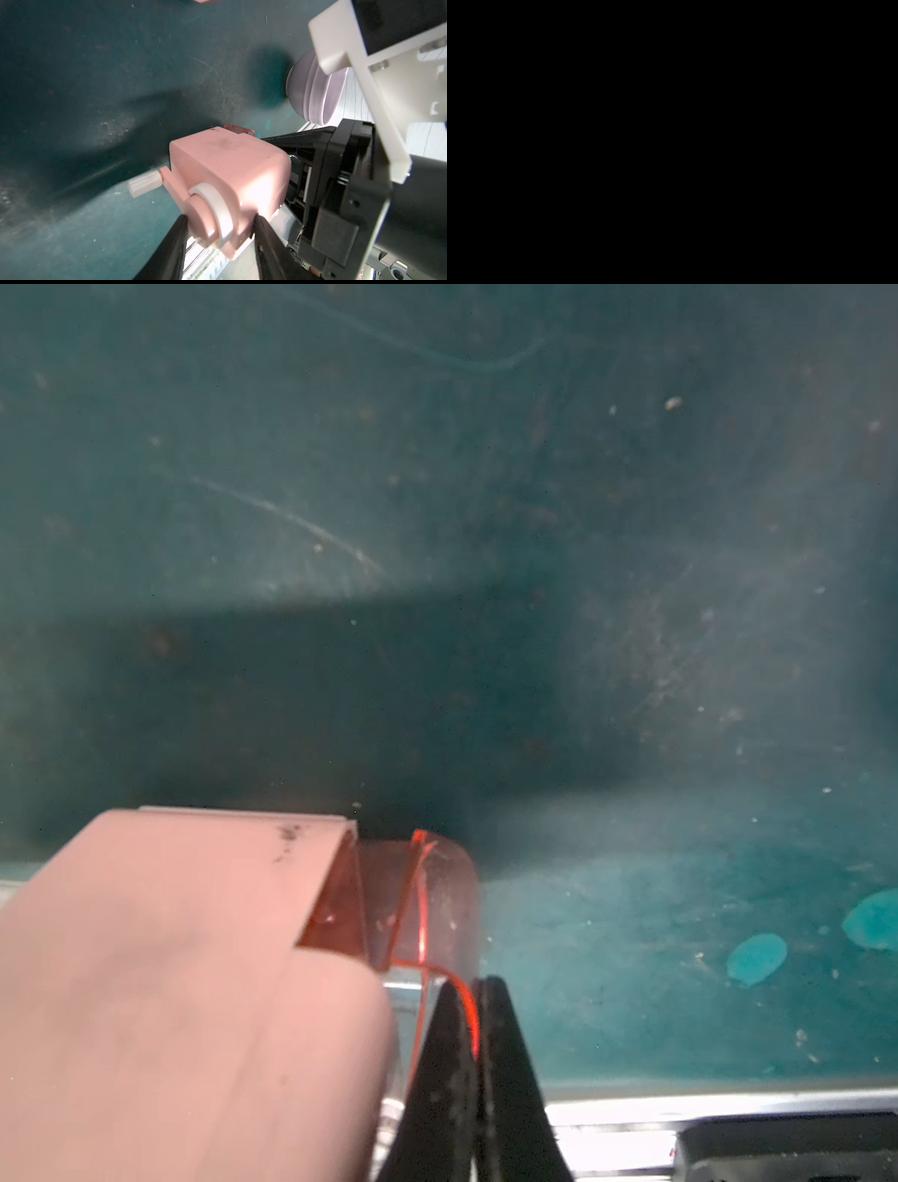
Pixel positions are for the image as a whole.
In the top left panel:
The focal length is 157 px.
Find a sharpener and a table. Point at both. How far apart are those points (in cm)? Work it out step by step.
Sharpener: at (227, 174), depth ≈ 8.6 cm
Table: at (96, 73), depth ≈ 8.2 cm
Offset across the image ≈ 8.5 cm
Depth offset = 8.6 − 8.2 = 0.4 cm
Distance = √(offset across the image² + depth offset²) = √(8.5² + 0.4²) = 8.5 cm
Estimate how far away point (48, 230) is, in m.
0.085
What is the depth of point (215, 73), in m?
0.139
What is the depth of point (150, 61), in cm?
9.9
